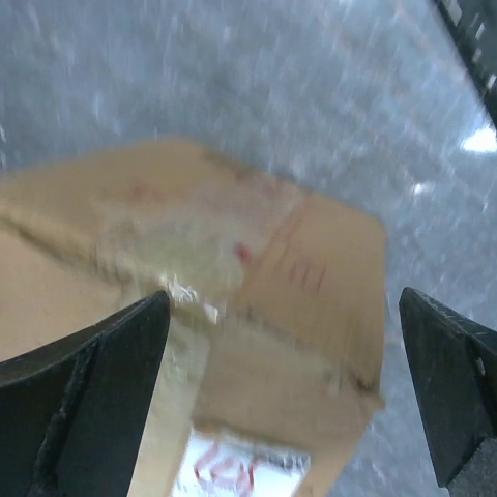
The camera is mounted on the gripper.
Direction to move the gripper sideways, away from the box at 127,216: right.
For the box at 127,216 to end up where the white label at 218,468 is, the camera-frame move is 4.0 cm right, 11.0 cm down and 0.3 cm back.
